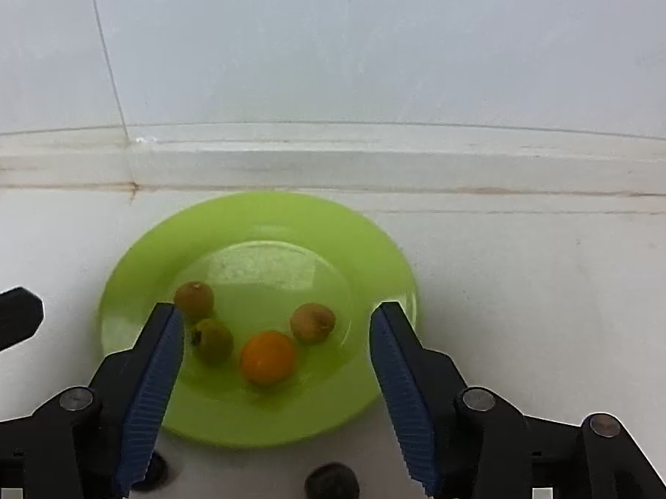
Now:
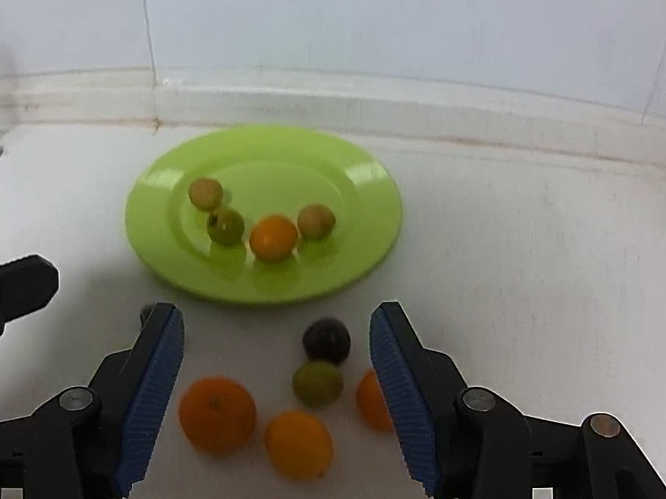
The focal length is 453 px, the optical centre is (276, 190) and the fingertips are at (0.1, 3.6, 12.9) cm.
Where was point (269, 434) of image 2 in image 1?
out of view
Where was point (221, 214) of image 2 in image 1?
[206, 328]
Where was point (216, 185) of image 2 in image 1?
[202, 290]
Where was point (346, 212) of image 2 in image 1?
[351, 307]
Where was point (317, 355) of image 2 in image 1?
out of view
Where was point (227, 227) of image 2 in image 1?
[213, 342]
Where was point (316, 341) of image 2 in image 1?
[321, 491]
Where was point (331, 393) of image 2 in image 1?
out of view
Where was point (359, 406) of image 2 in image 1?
out of view
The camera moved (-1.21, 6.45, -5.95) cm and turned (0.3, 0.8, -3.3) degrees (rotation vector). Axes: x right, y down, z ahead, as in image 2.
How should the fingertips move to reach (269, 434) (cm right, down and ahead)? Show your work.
In image 1: out of view, so can't triangulate
Depth by eye: about 19.6 cm
Right of the camera: about -0.3 cm
Down from the camera: about 11.7 cm
From the fingertips = (right, down, depth) - fingertips = (-0.3, 11.7, 19.6) - (0.1, 3.6, 12.9) = (-0.4, 8.1, 6.7) cm
Between the fingers? no
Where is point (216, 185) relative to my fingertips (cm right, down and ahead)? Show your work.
In image 1: (202, 290)
Lens distortion: small
Corrected for the turn = (202, 290) rotated by (-0.3, -0.8, 3.3) degrees = (190, 288)
Shift in y = 288 - 185 = 103 px
Pixels from centre = 288 - 190 = 98 px
Depth = (focal length * move down - pixels from centre * move ahead) / shift = (453 * 6.45 - 98 * (-5.95)) / 103 = (2921.85 - (-583.1)) / 103 = 3504.95 / 103 = 34.0 cm
Right of the camera = (x - centre x) * depth / focal length = (216 - 276) * 34.0 / 453 = -4.5 cm
Down from the camera = (y - centre y) * depth / focal length = (185 - 190) * 34.0 / 453 = -0.4 cm
From the fingertips = (right, down, depth) - fingertips = (-4.5, -0.4, 34.0) - (0.1, 3.6, 12.9) = (-4.6, -4.0, 21.1) cm
Between the fingers? no
